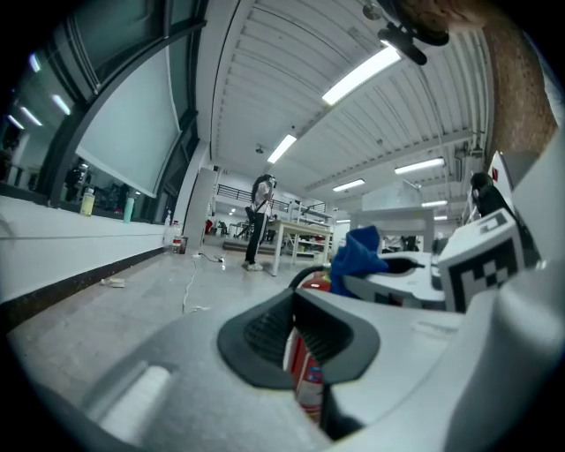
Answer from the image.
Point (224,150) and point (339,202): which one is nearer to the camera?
point (224,150)
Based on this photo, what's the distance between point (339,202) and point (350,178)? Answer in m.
1.34m
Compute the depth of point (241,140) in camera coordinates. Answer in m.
2.87m
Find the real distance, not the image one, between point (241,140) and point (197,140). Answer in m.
1.05m
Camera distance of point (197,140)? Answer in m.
2.44m
